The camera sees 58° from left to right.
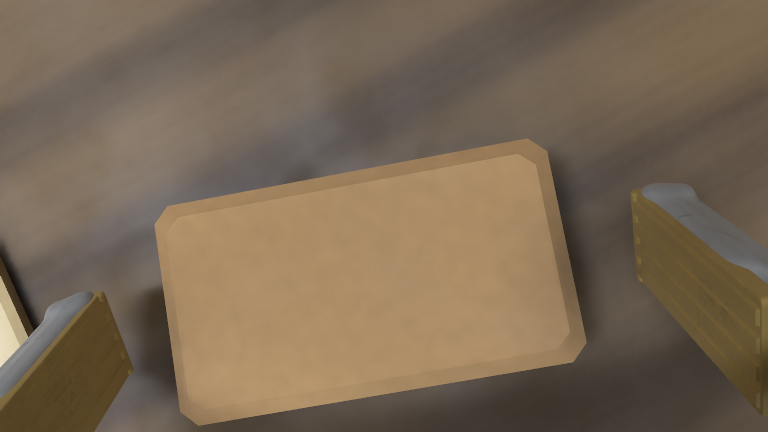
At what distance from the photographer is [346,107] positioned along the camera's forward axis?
203 mm

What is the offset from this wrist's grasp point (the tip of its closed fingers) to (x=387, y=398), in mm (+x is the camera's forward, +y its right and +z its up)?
(22, 4, -32)

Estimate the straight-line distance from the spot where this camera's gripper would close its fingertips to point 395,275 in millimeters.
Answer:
9

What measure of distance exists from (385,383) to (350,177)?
0.050 metres

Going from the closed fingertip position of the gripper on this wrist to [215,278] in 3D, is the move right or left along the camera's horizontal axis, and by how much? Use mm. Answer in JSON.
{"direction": "left", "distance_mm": 38}

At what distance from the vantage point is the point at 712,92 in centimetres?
19.5

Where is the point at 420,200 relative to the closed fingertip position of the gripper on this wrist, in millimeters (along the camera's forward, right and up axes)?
(-5, 12, 22)

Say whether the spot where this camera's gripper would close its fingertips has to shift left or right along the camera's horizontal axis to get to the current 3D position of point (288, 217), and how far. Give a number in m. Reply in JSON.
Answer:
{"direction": "left", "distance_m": 0.020}

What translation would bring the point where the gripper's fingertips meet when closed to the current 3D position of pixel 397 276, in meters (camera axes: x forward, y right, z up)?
(-0.006, 0.006, 0.004)

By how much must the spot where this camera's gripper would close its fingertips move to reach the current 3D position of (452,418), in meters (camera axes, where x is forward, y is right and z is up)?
(0.020, 0.022, -0.037)

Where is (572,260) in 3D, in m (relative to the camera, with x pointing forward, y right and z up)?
(0.193, 0.053, -0.012)

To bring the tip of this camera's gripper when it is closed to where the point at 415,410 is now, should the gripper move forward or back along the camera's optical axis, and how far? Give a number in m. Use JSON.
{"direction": "forward", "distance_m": 0.021}

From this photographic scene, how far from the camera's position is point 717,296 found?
0.427 feet

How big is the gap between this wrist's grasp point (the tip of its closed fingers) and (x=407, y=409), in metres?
0.042

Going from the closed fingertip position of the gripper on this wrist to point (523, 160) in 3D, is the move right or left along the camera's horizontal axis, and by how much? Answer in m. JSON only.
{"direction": "right", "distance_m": 0.037}

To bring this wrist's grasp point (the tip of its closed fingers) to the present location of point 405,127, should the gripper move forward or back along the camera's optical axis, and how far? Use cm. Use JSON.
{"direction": "forward", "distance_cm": 2.9}

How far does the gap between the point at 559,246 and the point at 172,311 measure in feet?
0.313

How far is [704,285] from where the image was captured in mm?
135

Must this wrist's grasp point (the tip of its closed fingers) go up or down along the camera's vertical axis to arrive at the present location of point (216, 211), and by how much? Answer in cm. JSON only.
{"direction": "up", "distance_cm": 2.0}

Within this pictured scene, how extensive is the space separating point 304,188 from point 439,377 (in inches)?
2.21
